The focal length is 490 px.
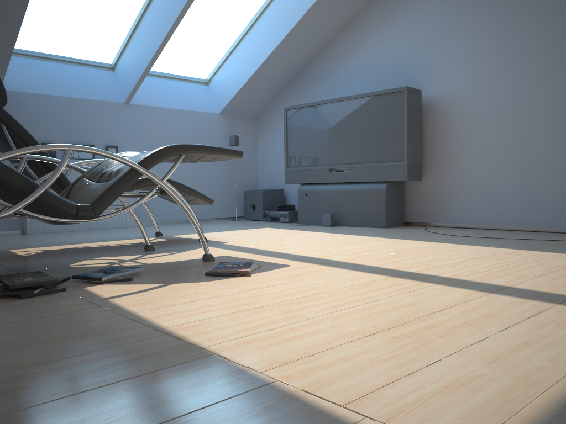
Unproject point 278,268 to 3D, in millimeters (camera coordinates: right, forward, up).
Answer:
(-25, 2656, -307)

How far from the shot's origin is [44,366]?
3.99 ft

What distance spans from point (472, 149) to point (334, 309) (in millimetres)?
3699

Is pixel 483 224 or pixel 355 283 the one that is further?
pixel 483 224

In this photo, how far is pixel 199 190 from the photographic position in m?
6.67

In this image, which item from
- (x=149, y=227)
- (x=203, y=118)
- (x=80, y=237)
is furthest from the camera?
(x=203, y=118)

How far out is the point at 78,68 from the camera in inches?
228

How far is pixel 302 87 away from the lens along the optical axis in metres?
6.59

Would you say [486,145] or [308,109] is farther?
[308,109]

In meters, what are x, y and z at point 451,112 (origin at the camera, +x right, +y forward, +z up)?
(1.73, 5.02, 1.02)

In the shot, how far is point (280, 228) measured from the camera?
5.31 metres

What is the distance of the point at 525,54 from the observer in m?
4.47

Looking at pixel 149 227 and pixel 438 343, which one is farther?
pixel 149 227

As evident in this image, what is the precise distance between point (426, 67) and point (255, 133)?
9.46 ft

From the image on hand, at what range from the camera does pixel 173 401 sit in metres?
1.00

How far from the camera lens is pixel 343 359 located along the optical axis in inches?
48.4

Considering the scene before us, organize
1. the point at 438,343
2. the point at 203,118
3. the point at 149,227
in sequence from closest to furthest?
the point at 438,343, the point at 149,227, the point at 203,118

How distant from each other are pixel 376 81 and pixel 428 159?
115cm

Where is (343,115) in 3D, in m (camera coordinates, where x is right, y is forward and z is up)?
(0.68, 5.48, 1.08)

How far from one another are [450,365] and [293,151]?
4.97m

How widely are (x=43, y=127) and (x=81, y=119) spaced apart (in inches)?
16.7

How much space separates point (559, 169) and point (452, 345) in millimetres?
3649

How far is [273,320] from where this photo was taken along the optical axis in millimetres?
1608
